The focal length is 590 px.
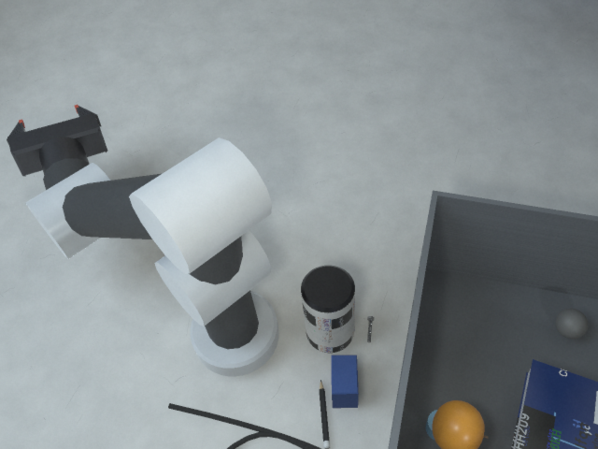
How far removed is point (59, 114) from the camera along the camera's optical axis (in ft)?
3.64

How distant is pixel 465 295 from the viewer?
2.709 ft

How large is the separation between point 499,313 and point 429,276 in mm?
109

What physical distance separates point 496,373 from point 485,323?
0.07 m

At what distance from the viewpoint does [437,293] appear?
2.724 ft

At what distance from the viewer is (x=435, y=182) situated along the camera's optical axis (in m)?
0.95

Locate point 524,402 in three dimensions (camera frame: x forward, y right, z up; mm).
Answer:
(664, 257, -202)

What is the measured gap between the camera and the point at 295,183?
972 millimetres

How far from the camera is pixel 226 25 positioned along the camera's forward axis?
4.071ft

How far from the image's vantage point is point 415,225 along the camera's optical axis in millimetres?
906

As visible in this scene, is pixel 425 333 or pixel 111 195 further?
pixel 425 333

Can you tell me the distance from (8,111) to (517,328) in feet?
3.17

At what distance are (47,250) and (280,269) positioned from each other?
365mm

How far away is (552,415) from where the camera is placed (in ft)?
2.14

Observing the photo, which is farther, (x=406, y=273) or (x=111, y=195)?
(x=406, y=273)

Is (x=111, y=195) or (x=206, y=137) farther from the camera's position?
(x=206, y=137)

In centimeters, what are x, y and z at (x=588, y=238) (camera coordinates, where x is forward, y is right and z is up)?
(71.3, 35.4, -1.7)
